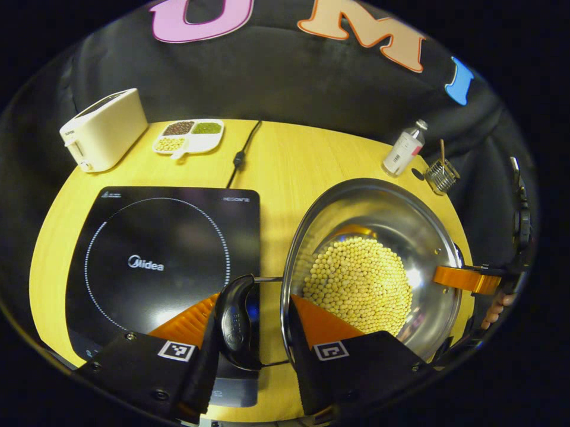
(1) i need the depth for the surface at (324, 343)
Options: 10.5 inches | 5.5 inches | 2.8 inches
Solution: 2.8 inches
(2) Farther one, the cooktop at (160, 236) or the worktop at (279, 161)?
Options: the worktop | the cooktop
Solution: the worktop
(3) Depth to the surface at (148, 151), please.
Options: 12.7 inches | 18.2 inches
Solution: 12.7 inches
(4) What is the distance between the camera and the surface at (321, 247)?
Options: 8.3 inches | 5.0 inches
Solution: 8.3 inches
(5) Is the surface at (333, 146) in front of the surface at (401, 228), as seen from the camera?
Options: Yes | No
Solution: No
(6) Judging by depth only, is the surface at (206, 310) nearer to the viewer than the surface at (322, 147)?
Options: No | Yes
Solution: Yes
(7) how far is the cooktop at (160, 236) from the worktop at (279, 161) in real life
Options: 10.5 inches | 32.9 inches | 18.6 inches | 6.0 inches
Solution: 10.5 inches
